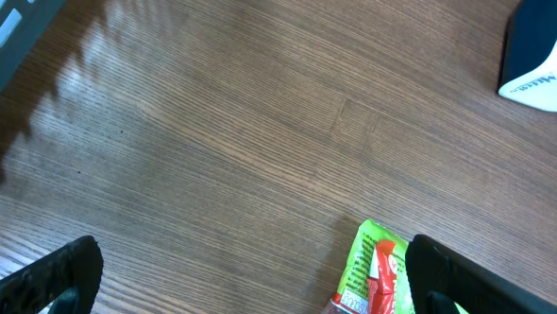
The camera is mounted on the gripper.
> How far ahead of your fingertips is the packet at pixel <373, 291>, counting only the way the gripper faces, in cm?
9.9 centimeters
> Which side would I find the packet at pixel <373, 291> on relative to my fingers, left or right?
right
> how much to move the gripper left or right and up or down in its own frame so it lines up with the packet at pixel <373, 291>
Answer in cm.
right 9.5 centimeters, down 14.3 centimeters
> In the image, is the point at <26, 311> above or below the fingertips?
below
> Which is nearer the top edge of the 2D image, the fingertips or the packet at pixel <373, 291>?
the fingertips
